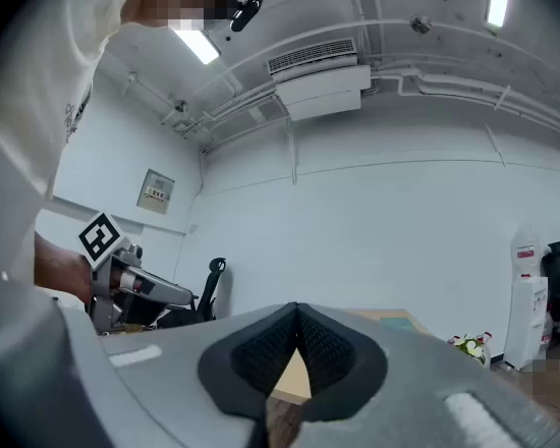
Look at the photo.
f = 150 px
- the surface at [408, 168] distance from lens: 1136 mm
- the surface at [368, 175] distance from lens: 1312 mm
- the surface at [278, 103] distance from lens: 1716 mm
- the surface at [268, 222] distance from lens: 1695 mm
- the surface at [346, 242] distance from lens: 1260 mm
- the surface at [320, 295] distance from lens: 1246 mm
